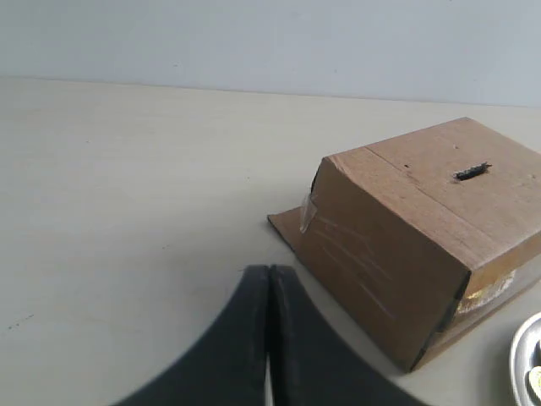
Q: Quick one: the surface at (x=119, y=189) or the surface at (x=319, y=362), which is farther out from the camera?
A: I'd go with the surface at (x=119, y=189).
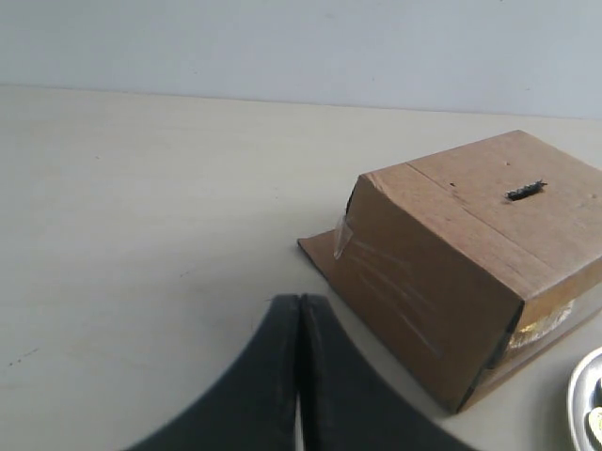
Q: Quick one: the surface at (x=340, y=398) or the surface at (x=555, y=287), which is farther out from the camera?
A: I'd go with the surface at (x=555, y=287).
